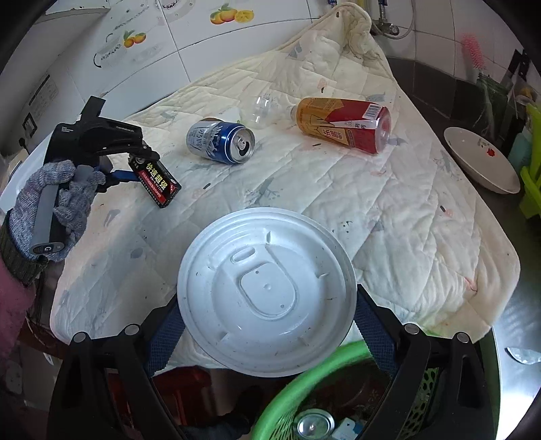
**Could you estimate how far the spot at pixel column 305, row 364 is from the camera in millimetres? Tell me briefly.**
Depth: 85 mm.

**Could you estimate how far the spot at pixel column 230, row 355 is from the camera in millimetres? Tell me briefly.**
I'd say 88 mm.

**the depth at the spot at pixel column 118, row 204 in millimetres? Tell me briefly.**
342 mm or so.

